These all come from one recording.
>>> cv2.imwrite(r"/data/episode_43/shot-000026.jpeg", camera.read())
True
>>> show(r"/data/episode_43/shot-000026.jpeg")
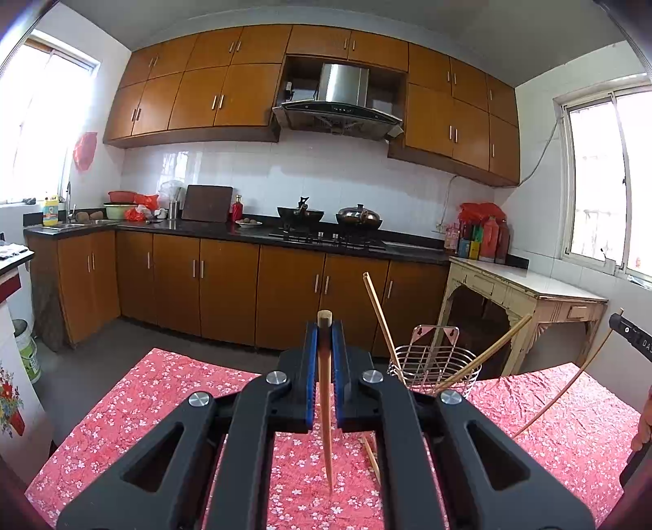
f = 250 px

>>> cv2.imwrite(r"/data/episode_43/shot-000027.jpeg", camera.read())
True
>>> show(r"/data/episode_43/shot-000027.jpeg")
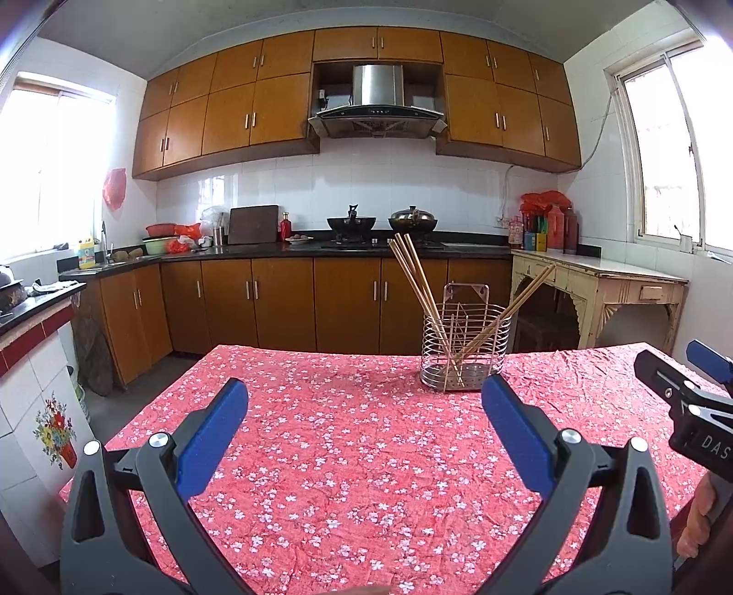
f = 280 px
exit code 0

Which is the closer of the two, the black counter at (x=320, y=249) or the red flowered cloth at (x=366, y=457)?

the red flowered cloth

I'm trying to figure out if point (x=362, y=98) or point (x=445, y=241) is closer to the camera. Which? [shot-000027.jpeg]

point (x=362, y=98)

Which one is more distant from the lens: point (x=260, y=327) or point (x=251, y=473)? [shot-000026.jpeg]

point (x=260, y=327)

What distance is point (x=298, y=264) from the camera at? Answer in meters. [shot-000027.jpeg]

1.47 meters

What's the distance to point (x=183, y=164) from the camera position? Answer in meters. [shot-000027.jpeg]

1.59 meters

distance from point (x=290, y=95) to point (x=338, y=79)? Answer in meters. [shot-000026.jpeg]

0.44 meters

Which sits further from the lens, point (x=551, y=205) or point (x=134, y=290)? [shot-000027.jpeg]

point (x=551, y=205)

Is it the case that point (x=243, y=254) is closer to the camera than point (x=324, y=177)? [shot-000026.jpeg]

yep

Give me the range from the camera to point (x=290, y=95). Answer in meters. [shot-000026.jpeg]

1.59 meters

